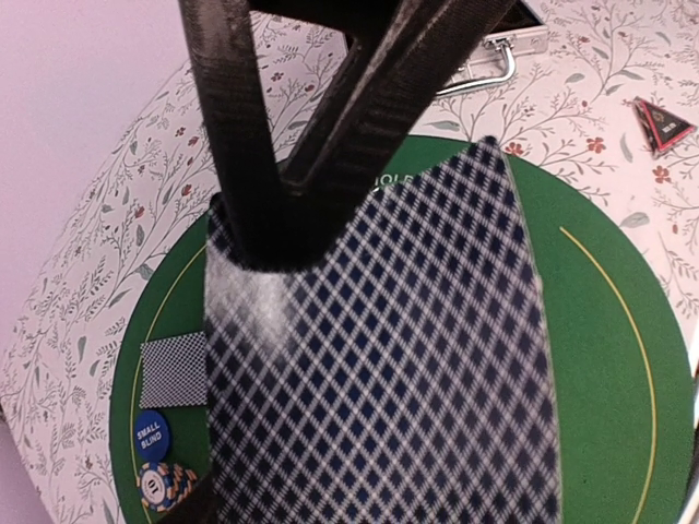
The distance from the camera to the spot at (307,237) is 7.0 cm.
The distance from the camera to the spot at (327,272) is 6.7 cm.
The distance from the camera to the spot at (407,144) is 30.4 cm.
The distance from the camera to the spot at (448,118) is 30.5 cm.
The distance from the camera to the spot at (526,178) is 25.8 cm.
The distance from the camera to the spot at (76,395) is 32.1 cm.
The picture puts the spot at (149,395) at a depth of 28.3 cm.
